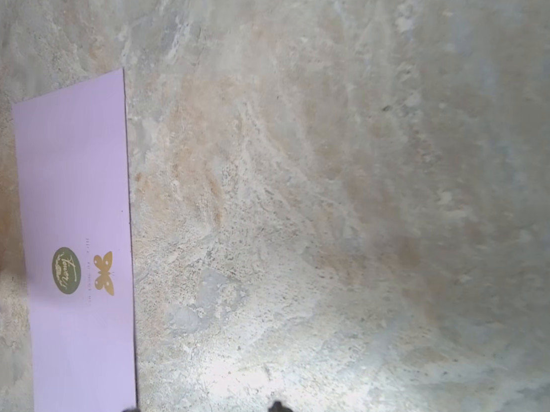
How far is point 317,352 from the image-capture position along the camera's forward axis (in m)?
0.150

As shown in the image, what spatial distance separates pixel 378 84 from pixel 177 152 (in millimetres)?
96

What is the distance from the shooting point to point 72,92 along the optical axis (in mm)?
200

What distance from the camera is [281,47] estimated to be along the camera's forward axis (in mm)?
154

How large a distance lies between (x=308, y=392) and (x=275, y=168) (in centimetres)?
9.5

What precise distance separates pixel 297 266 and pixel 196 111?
0.286ft

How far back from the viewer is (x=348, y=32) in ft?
0.477

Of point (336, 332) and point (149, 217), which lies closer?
point (336, 332)

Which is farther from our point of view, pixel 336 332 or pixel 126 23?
pixel 126 23

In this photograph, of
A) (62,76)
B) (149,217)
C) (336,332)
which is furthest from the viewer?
(62,76)

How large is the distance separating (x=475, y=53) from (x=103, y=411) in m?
0.255

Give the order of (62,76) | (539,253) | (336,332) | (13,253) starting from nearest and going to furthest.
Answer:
(539,253) < (336,332) < (62,76) < (13,253)

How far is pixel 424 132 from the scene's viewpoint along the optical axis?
137 mm

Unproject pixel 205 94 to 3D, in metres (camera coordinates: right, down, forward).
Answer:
(-0.036, -0.052, 0.167)

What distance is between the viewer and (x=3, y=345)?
236 mm

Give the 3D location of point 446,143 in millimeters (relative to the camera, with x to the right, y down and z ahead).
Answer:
(58, -20, 135)

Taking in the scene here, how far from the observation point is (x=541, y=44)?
127mm

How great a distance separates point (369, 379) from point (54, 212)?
21.2 centimetres

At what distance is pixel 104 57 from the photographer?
190mm

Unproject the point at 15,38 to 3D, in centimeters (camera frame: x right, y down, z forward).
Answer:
(-19.0, -11.6, 22.0)

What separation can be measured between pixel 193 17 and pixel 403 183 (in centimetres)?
12.3

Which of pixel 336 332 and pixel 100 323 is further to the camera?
pixel 100 323

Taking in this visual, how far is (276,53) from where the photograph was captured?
155mm
